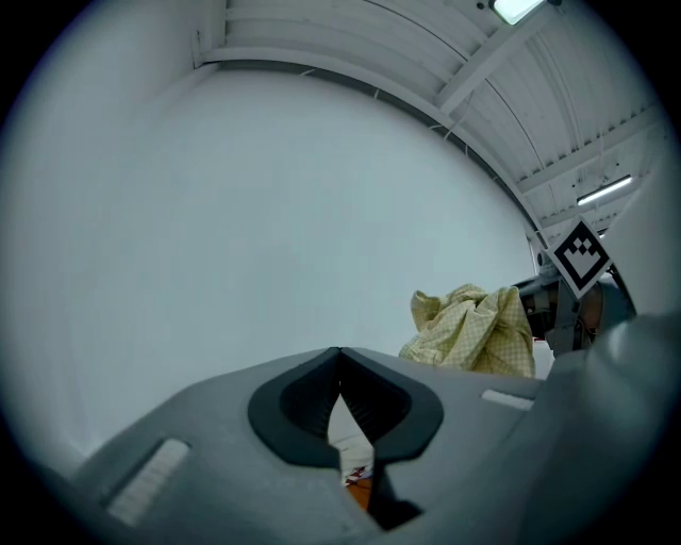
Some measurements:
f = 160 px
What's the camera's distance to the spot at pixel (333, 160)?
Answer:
59.7 centimetres.
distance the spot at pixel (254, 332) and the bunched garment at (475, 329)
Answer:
46.3 centimetres.
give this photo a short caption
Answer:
wrist-cam view inside a white-walled space
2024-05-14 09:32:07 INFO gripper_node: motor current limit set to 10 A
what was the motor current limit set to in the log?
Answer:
the motor current limit was set to 10 A.
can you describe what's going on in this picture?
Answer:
it's a fisheye view over a grey gripper with black fingertips, facing a big plain white surface. a crumpled yellowish checked cloth sits off to the right, near a black and white square marker. above there's a white ceiling with beams and lit lamps.
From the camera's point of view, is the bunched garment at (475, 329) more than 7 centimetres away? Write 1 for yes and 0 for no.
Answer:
1
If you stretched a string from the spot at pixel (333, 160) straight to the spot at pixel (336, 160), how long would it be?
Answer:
1.5 centimetres.
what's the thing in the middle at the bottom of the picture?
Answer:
black gripper fingertips
